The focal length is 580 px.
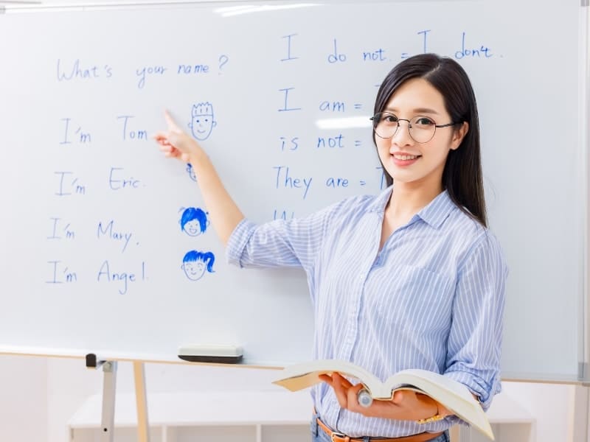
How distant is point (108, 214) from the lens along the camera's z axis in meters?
1.38

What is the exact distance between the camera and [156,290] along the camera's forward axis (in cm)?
137

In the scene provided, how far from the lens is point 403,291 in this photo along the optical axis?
3.36 ft

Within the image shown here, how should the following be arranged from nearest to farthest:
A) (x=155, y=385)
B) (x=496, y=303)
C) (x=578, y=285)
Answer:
(x=496, y=303) < (x=578, y=285) < (x=155, y=385)

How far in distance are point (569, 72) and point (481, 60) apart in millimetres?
181

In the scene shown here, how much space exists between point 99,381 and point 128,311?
96cm

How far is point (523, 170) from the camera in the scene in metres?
1.24

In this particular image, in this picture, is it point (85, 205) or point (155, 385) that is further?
point (155, 385)

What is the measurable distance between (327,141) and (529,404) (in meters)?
1.33

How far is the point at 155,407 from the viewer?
2070 millimetres

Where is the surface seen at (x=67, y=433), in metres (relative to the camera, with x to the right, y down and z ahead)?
(-0.75, 0.70, 1.90)

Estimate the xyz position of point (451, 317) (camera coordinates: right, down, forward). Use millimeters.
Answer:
(279, 172, 1025)

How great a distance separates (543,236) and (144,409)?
1085mm

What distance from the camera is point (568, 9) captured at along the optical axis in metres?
1.21

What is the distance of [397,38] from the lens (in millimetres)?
1269

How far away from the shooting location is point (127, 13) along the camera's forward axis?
1.36 meters

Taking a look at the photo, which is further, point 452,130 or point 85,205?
point 85,205

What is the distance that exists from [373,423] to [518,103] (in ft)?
2.39

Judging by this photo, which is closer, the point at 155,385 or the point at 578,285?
the point at 578,285

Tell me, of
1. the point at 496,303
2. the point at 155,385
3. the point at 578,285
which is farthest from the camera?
the point at 155,385

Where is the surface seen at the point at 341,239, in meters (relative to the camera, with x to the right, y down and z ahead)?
(0.09, 0.04, 1.18)

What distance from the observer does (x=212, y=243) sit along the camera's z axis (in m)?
1.35

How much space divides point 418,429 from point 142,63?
101 cm
